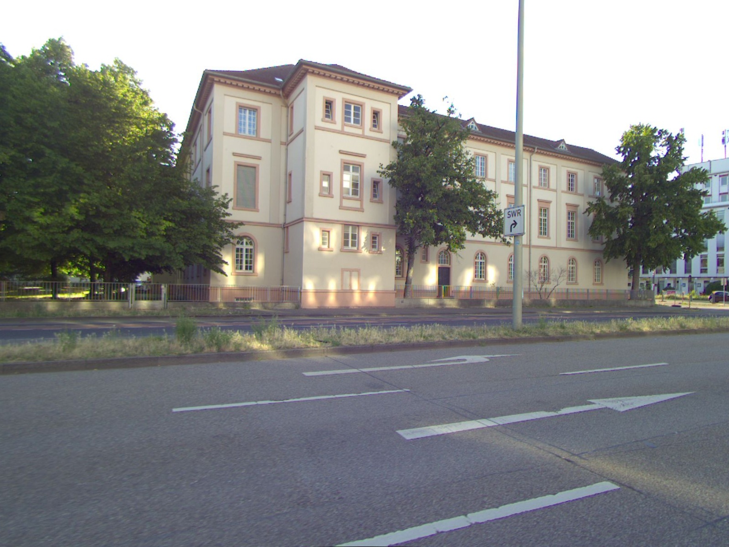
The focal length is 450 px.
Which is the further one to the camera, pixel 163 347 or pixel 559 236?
pixel 559 236

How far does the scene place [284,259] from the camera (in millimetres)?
27260

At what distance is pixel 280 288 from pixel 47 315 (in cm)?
1261

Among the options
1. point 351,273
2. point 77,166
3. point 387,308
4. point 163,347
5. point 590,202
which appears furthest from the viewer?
point 590,202

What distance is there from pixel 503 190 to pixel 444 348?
99.7 feet

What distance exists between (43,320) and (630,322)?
770 inches

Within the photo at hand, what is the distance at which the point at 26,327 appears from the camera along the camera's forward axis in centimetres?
1260

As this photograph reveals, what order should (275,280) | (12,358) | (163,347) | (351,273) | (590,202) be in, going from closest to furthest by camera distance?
(12,358) → (163,347) → (351,273) → (275,280) → (590,202)

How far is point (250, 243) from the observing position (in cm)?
2718

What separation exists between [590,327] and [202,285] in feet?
73.3

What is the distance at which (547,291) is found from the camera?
1535 inches

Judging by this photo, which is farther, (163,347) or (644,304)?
(644,304)

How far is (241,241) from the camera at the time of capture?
27.0 meters

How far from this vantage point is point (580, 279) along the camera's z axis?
4103 cm

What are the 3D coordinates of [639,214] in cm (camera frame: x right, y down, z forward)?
(2364, -490, 3831)

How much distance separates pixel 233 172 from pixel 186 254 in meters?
6.46

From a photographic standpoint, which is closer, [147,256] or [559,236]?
[147,256]

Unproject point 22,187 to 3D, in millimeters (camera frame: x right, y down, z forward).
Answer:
(-13708, -3302, 18118)

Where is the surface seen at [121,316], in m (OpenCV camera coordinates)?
(-9.75, 1.64, 18.10)

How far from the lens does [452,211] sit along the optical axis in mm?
26736

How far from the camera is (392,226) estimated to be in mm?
27200

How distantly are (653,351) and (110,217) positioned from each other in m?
20.3

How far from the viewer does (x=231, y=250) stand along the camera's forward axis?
1044 inches
